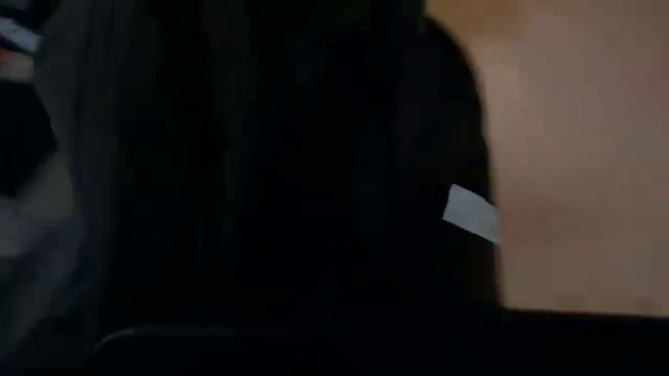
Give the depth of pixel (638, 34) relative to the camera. 246 mm
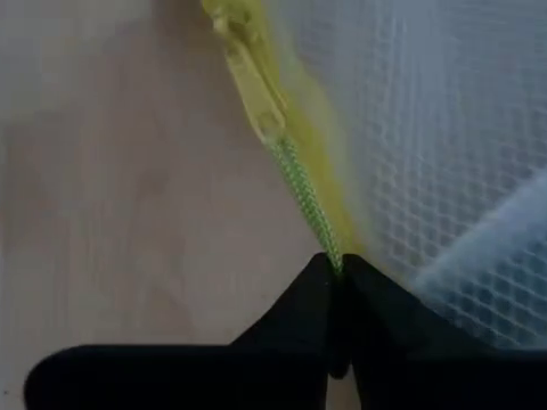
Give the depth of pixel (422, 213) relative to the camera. 118 mm
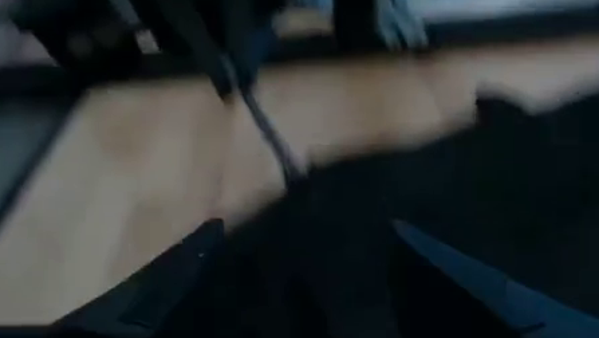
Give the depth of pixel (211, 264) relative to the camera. 85 mm
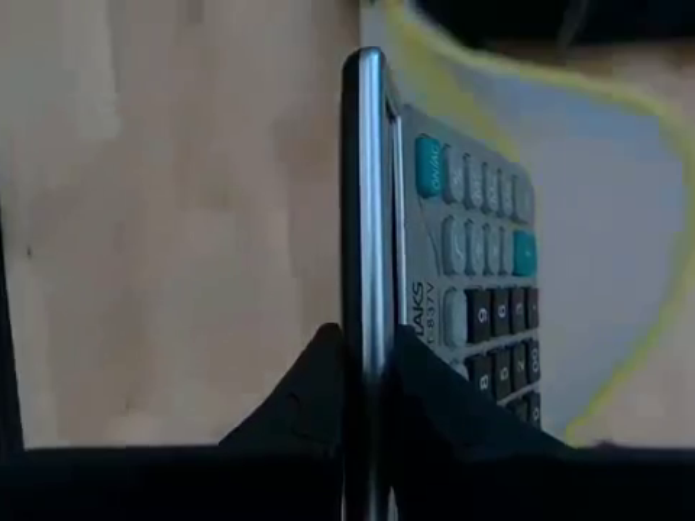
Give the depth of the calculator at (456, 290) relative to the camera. 127 mm
